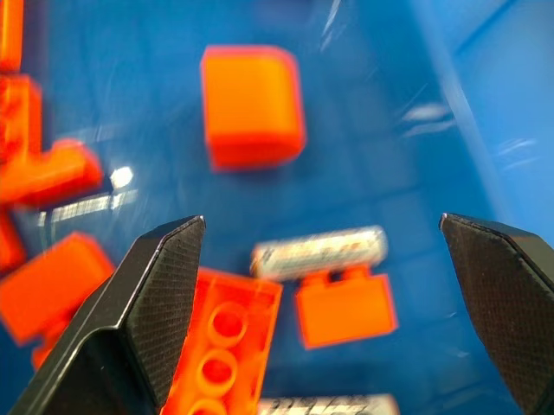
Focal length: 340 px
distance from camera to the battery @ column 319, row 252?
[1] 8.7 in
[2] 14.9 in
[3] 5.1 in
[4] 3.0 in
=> 3
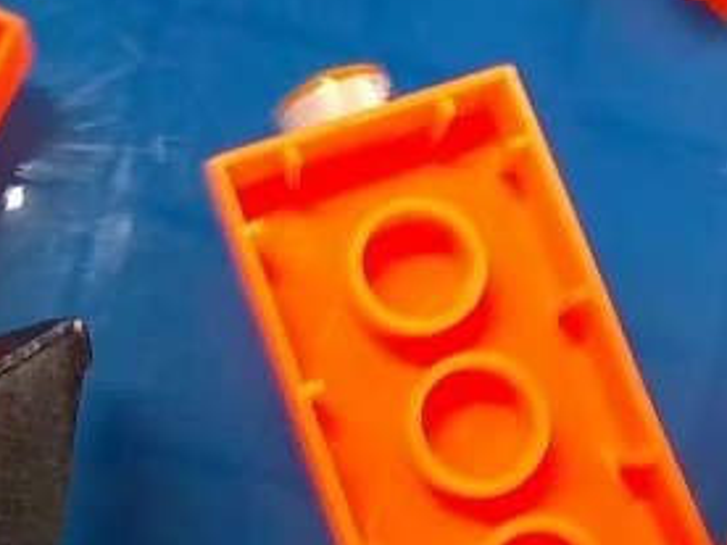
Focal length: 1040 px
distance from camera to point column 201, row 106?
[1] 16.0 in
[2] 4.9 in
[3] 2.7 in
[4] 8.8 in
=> 2
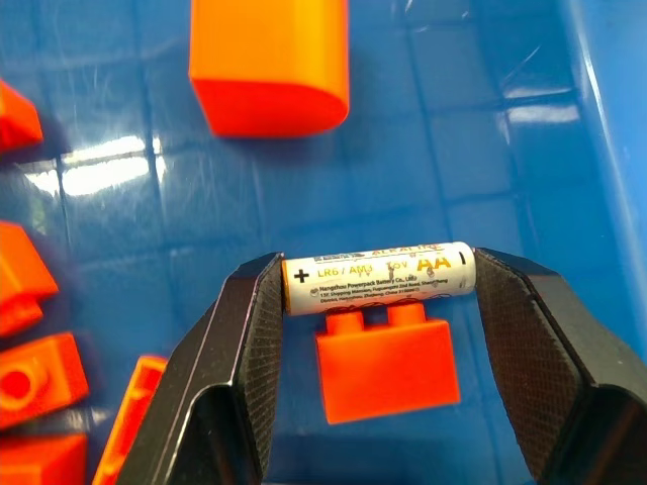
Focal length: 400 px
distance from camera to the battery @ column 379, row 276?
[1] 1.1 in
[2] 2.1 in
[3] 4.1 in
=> 3
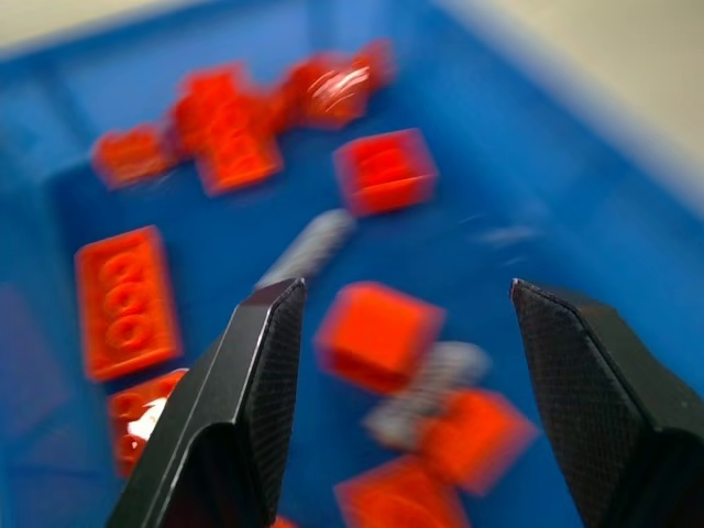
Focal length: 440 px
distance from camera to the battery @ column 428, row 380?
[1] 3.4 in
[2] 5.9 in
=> 2
